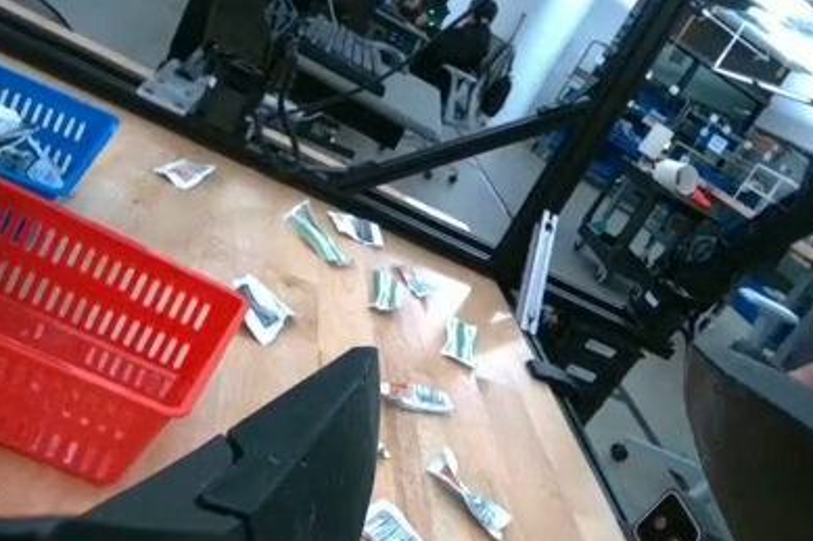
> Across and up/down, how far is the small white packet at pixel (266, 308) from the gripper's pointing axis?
Left by 14.9 cm, then down by 14.3 cm
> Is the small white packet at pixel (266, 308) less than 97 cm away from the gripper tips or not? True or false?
True
